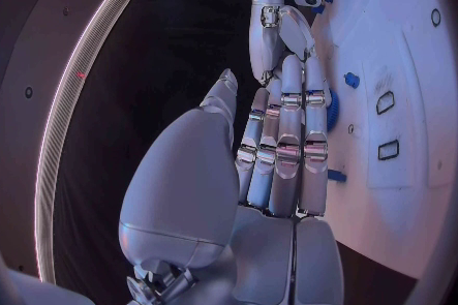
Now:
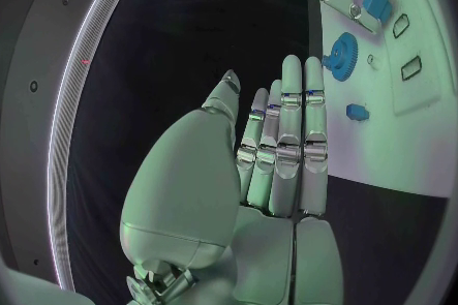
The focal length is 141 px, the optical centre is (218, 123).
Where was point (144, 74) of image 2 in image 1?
[137, 97]
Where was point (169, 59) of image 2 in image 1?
[162, 85]
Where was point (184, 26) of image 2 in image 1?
[179, 53]
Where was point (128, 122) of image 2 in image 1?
[119, 142]
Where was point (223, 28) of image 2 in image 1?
[217, 59]
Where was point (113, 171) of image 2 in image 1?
[101, 188]
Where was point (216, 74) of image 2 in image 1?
hidden
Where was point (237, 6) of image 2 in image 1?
[231, 38]
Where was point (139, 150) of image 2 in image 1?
[128, 171]
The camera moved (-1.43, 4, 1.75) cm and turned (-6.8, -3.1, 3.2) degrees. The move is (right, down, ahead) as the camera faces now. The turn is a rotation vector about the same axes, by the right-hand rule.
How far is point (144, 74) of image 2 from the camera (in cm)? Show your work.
Same point in image 1: (137, 97)
Lens distortion: too large to triangulate
Depth ≈ 72.5 cm
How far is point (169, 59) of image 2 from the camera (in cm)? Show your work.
Same point in image 1: (162, 85)
Lens distortion: too large to triangulate
Depth ≈ 70.6 cm
